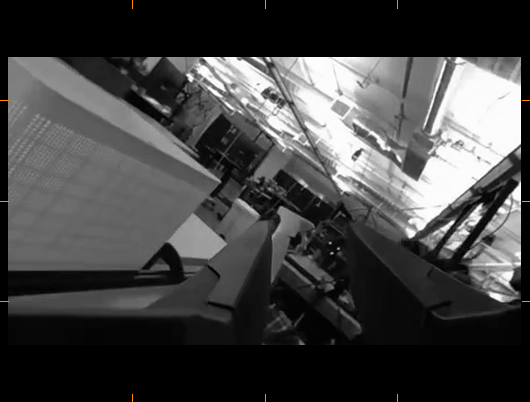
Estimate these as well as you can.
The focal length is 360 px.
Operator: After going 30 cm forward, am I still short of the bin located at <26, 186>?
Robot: No
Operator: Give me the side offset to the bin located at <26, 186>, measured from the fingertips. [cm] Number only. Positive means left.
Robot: +26.1
